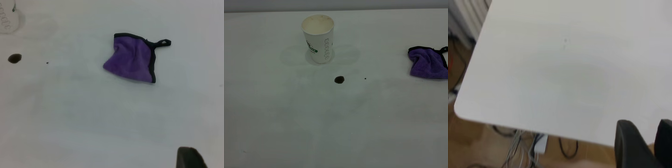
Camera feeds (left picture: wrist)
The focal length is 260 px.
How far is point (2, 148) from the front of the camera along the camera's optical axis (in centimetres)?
46.9

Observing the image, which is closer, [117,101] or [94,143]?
[94,143]

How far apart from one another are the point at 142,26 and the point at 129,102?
0.682 ft

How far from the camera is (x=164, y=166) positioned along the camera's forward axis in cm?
45.9

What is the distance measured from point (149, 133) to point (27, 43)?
1.102 feet

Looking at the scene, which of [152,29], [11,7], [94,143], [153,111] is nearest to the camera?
[94,143]

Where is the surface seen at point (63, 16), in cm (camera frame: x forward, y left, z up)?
(64.8, 11.6, 16.2)

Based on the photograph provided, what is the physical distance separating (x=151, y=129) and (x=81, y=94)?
15.5cm

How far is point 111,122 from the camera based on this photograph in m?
0.501

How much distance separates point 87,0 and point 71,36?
124 millimetres

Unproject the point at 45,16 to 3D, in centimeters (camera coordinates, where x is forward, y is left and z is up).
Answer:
(64.8, 15.9, 16.3)

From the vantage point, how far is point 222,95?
539mm

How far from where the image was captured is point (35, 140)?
0.478 metres

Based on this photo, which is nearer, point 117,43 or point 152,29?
point 117,43

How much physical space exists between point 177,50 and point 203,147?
0.223 metres

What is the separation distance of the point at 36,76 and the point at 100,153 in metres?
0.214

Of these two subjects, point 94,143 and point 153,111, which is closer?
point 94,143

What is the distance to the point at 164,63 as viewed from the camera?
579 millimetres

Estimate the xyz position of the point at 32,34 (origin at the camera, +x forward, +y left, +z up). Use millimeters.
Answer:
(616, 183, 114)

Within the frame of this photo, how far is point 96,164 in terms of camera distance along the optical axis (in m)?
0.458

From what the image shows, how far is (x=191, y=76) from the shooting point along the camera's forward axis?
0.562m

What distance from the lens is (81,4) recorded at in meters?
0.673

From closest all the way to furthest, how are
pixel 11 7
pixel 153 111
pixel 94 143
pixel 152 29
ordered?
pixel 94 143 → pixel 153 111 → pixel 11 7 → pixel 152 29
